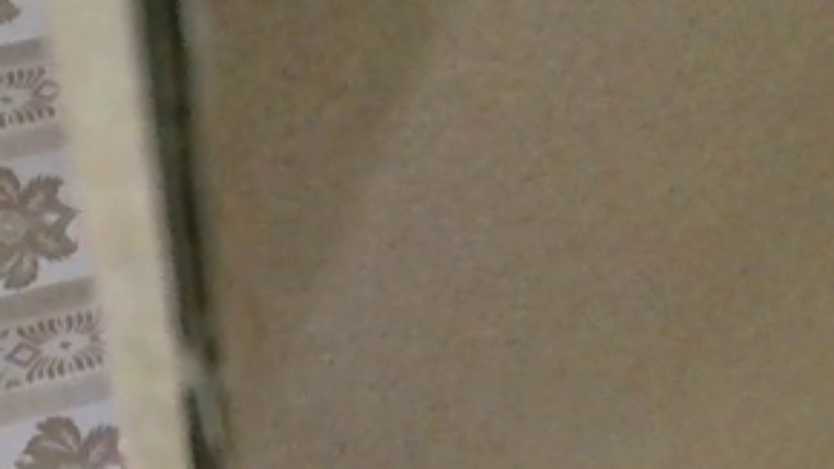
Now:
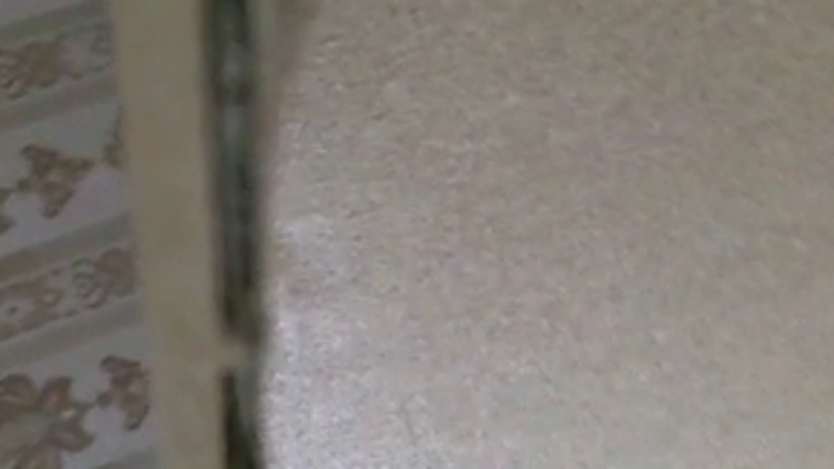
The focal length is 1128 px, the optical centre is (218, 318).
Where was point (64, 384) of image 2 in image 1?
[112, 434]
